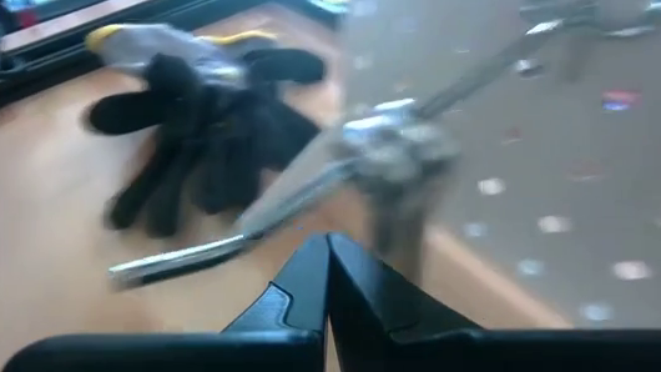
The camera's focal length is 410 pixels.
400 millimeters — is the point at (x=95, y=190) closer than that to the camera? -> yes
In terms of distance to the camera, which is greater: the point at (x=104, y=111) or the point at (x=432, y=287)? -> the point at (x=104, y=111)
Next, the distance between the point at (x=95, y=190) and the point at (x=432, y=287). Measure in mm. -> approx. 214 millimeters
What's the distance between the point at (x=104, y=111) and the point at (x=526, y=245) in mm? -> approx. 262 millimeters
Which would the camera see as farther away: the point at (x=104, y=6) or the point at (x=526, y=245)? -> the point at (x=104, y=6)
